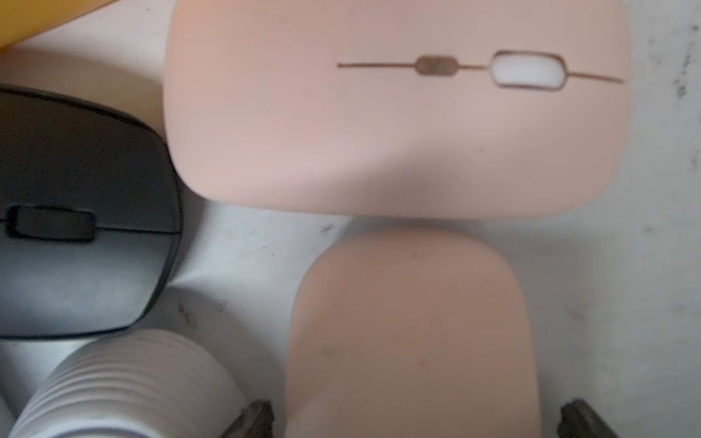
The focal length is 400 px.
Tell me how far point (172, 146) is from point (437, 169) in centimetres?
6.2

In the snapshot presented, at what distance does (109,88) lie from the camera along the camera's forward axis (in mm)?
125

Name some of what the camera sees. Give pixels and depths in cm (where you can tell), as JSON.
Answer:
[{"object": "white bottle", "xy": [111, 410], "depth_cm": 10.2}, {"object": "black mouse", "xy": [7, 211], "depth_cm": 10.6}, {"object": "pink mouse", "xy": [413, 365]}]

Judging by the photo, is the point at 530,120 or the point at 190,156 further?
the point at 190,156

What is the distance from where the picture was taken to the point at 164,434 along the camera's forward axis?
102 mm

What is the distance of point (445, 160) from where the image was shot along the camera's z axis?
0.08 metres

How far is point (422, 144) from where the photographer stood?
0.08 metres

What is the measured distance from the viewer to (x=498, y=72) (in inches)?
2.89

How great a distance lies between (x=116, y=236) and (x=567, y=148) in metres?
0.10

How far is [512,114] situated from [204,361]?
0.327 ft

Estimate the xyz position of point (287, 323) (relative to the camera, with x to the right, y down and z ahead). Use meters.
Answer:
(-0.016, 0.026, 0.115)

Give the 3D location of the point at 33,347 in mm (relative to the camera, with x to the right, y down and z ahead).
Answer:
(-92, 35, 139)

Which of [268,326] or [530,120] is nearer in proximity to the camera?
[530,120]

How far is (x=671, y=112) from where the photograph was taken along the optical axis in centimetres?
8.3

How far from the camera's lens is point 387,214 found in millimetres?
85

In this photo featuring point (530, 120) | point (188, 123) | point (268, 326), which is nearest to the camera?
point (530, 120)

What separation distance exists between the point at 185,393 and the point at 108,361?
0.75 inches

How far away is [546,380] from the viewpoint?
0.10m
